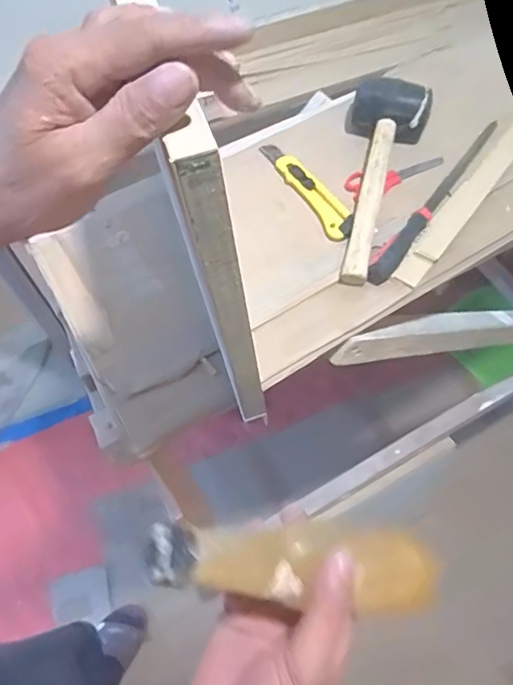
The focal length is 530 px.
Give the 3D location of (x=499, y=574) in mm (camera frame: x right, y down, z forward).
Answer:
(626, 595, 1378)

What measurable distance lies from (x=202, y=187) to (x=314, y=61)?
83.6cm

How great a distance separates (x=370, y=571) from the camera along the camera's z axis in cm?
32.1

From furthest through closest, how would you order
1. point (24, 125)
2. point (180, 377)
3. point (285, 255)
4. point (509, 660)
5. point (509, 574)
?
point (509, 574)
point (509, 660)
point (285, 255)
point (180, 377)
point (24, 125)

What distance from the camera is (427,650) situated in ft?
4.441

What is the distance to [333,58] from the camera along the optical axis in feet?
3.109

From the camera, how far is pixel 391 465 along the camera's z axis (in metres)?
1.032

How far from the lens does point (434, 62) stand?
769mm

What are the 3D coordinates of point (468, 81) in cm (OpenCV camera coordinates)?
(29.5, -36.3, 73.8)

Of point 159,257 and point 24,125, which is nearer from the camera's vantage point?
point 24,125

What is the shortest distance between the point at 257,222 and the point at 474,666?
1223mm

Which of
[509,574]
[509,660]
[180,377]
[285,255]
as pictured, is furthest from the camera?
[509,574]

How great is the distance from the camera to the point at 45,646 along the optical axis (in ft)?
2.380

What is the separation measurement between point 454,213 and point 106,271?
0.407 metres

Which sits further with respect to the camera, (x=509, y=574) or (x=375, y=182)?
(x=509, y=574)

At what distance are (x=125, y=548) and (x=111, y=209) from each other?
996 mm

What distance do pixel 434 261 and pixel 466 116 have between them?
24.9cm

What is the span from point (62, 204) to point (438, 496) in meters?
1.525

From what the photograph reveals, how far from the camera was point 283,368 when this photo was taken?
1.762 ft

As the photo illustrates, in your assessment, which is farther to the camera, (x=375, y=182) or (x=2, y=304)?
(x=2, y=304)

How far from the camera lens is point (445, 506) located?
1525 mm

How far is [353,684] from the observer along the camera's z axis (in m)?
1.375

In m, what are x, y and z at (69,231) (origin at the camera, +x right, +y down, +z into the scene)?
(-0.226, -0.133, 0.645)
